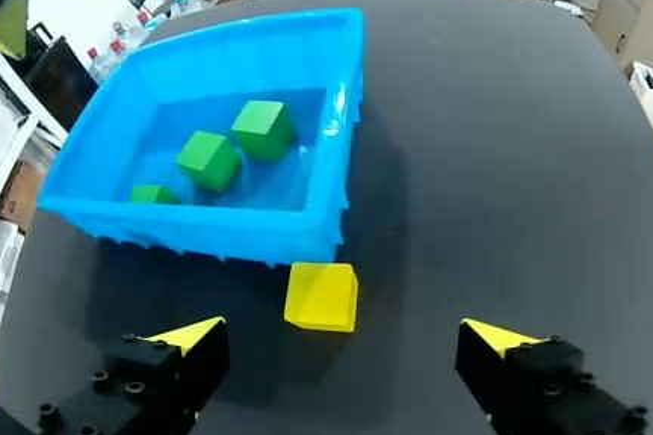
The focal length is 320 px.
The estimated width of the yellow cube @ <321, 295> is 3 cm.
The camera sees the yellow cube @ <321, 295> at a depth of 15 cm.
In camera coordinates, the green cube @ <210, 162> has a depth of 19 cm.
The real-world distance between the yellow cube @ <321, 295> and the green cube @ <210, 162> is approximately 11 cm.
